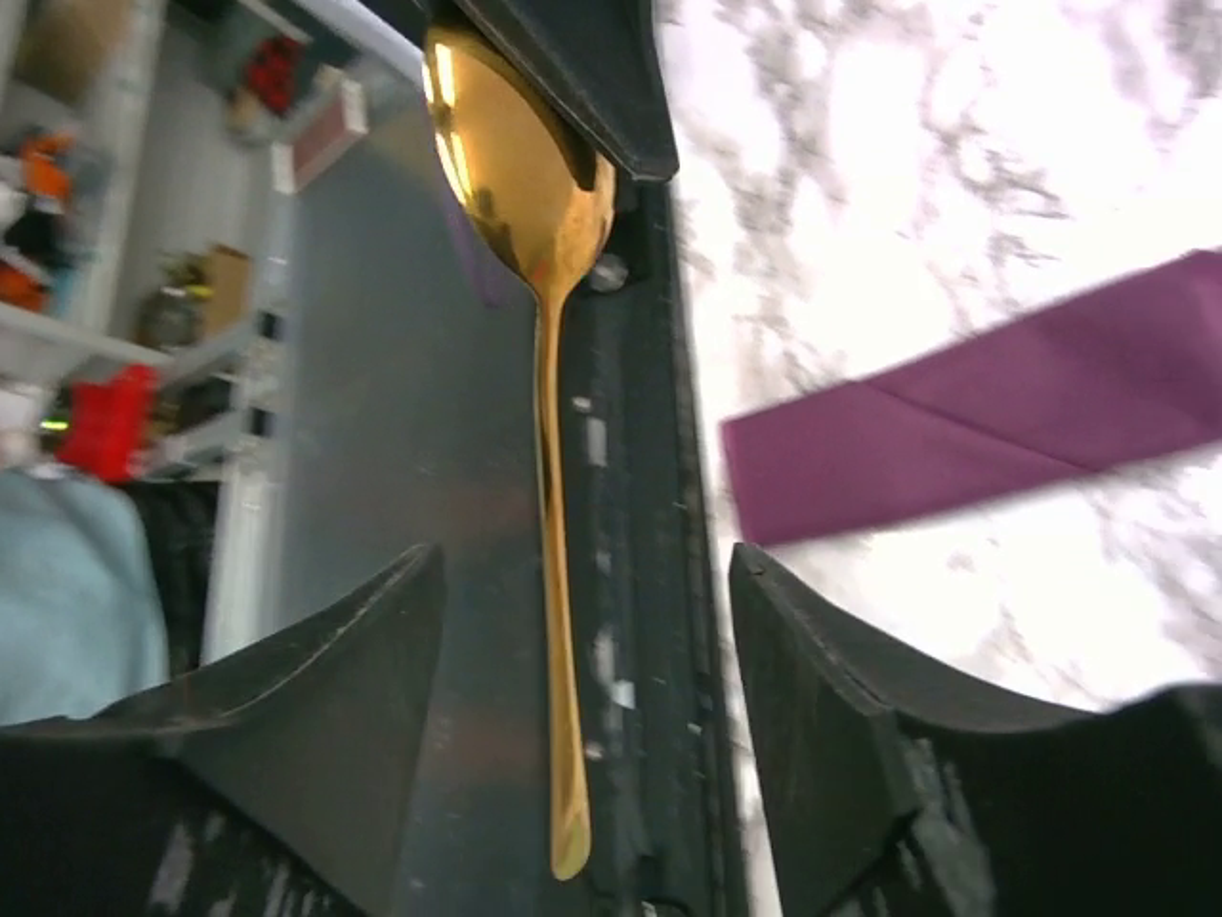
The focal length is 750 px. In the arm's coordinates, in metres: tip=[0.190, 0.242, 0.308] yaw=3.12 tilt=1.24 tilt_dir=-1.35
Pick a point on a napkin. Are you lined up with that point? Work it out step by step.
Napkin: at (993, 402)
Spot straight below the gripper: (938, 635)
Error right in the picture ≈ 0.045 m
Error up in the picture ≈ 0.111 m
Picture right, in the arm's axes = (cos(yaw), sin(yaw)) = (cos(3.12), sin(3.12)) = (-1.000, 0.022)
Picture up, in the arm's axes = (-sin(yaw), cos(yaw)) = (-0.022, -1.000)
Move = error right * picture right + error up * picture up = 0.045 * (-1.000, 0.022) + 0.111 * (-0.022, -1.000) = (-0.047, -0.110) m
Goal = tip + move = (0.190, 0.242) + (-0.047, -0.110) = (0.143, 0.132) m
Length of the move = sqrt((-0.047)^2 + (-0.110)^2) = 0.120 m
Lined up (within 0.02 m)? 0.120 >= 0.02, so no
